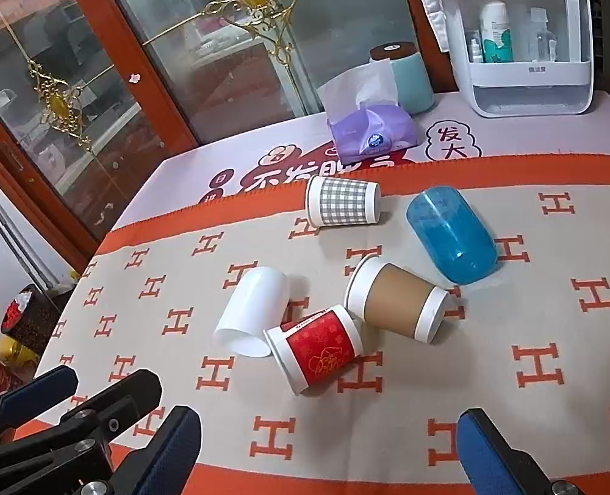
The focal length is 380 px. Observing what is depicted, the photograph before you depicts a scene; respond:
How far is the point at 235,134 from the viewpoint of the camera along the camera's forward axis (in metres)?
0.98

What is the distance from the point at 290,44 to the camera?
2.599 ft

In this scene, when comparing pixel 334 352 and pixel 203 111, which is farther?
pixel 203 111

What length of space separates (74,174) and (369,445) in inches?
65.77

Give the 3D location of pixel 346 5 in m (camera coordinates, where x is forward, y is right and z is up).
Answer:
(0.705, 0.080, 0.547)

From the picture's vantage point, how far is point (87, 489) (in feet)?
0.22

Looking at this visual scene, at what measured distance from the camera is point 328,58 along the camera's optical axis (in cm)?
80.8

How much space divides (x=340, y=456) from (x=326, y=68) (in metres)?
0.81

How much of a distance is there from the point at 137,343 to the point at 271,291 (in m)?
0.25

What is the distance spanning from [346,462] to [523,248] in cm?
31.5

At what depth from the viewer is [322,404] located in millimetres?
347

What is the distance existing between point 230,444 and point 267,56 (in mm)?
821

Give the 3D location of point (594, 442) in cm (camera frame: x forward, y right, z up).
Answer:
(21.8, 25.2, -15.6)

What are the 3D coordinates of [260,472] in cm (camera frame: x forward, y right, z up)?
(31.5, -4.7, -21.5)

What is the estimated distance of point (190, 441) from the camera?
4.09 inches

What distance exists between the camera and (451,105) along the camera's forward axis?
0.70 meters

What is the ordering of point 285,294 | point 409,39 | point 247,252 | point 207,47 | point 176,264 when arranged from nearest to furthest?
point 285,294
point 247,252
point 176,264
point 409,39
point 207,47

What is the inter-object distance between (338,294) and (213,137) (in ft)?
2.39

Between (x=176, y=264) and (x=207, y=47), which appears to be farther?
(x=207, y=47)

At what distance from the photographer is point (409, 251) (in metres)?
0.45

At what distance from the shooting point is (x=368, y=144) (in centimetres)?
60.8

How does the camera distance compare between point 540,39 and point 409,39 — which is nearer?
point 540,39

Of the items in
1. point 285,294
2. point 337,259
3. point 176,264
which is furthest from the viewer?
point 176,264
